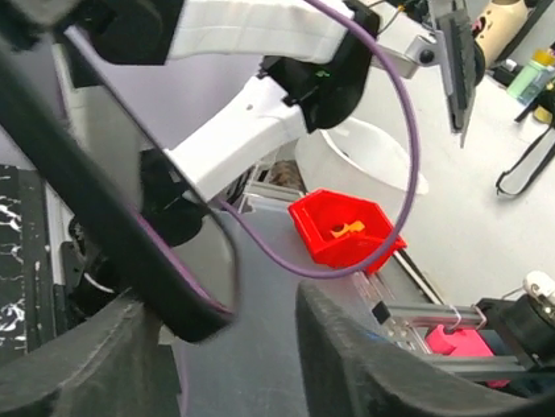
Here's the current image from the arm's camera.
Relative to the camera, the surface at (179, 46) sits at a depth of 35.2 cm.
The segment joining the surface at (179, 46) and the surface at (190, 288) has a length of 26.4 cm.
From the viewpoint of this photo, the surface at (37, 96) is 11.1 cm away.
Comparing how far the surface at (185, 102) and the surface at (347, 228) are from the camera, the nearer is the surface at (185, 102).
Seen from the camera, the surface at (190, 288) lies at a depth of 12.6 cm.
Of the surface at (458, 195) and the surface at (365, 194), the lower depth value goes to the surface at (365, 194).
